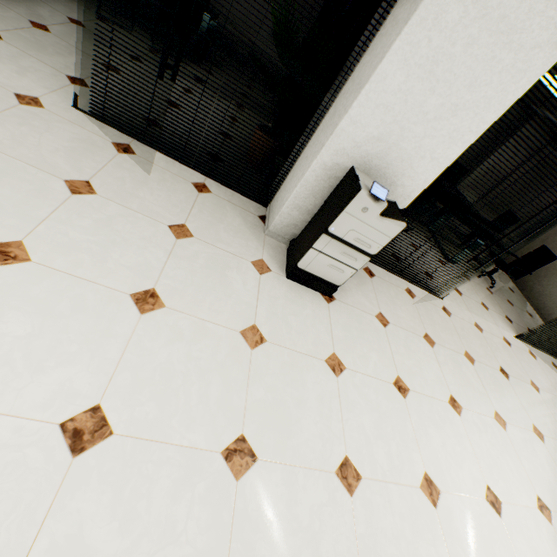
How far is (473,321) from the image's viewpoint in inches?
173

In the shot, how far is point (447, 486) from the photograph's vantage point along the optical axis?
210 cm

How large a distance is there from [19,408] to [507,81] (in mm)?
3372

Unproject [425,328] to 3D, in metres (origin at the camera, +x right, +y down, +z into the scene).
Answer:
(1.81, 0.62, 3.43)

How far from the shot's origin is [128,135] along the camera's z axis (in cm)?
274

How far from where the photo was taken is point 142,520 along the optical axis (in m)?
1.16

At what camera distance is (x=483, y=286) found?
5852 millimetres

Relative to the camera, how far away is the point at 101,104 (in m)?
2.59

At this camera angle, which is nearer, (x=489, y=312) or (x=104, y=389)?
(x=104, y=389)

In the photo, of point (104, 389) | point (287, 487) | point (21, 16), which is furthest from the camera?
point (21, 16)

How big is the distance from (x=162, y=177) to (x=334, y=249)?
68.2 inches

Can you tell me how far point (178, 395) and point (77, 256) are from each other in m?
1.06

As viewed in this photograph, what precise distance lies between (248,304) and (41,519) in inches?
58.9

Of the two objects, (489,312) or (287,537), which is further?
(489,312)

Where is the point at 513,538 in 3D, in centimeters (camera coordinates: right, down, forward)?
(179, 198, 212)

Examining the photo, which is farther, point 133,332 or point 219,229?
point 219,229

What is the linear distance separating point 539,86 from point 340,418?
24.7 feet

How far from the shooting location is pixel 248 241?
2.68 metres

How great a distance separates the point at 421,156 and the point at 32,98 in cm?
331

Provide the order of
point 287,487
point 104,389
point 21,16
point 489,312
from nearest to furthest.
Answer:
1. point 104,389
2. point 287,487
3. point 21,16
4. point 489,312

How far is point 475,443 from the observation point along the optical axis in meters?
2.58

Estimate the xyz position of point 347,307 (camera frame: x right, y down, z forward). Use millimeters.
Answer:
(710, 299, 2857)

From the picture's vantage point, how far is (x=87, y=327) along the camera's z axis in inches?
59.1
